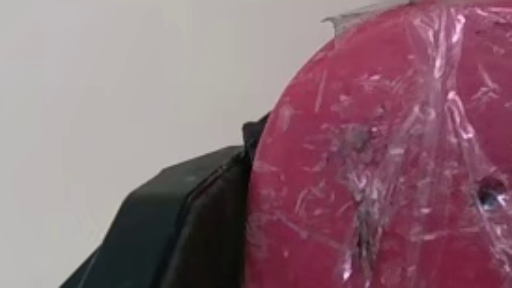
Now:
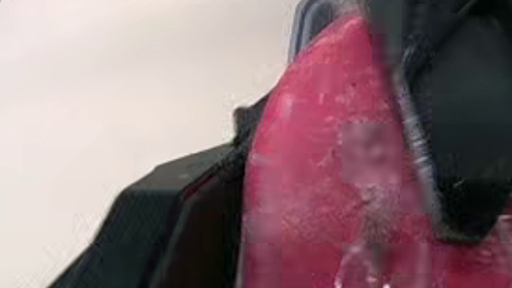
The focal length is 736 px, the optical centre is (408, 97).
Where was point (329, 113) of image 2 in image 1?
moved
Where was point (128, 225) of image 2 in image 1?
on the gripper
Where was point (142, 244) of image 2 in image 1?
on the gripper
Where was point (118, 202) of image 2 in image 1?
on the gripper
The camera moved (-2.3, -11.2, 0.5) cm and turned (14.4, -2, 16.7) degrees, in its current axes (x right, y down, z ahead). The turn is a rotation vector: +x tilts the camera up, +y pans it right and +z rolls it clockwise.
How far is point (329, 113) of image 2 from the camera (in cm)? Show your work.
Same point in image 1: it moved, so can't triangulate
Depth: about 8.6 cm
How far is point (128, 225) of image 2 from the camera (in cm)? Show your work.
Same point in image 1: it moves with the camera, so can't triangulate
Depth: about 7.4 cm
